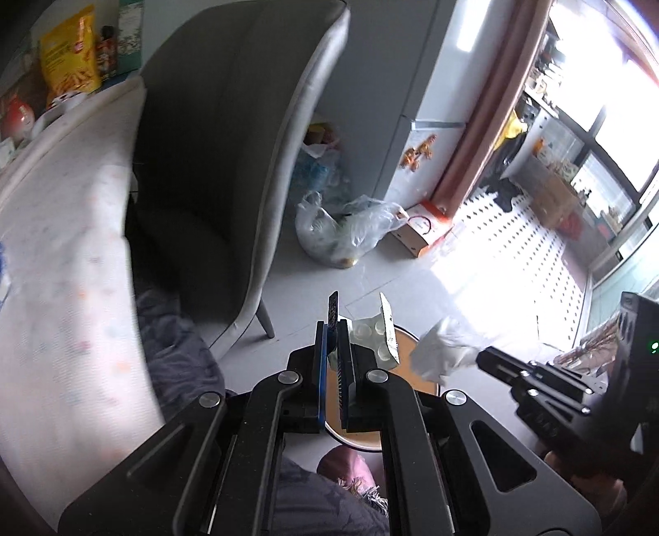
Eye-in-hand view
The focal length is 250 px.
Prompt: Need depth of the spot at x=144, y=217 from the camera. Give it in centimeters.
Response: 46.1 centimeters

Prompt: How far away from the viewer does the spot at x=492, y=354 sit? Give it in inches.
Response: 6.5 inches

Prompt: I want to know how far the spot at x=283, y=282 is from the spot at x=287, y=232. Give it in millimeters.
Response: 243 millimeters

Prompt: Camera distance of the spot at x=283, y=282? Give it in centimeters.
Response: 92.7 centimeters

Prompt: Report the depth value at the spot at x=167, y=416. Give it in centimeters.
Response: 14.9 centimeters

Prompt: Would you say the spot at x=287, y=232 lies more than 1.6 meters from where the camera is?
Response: No

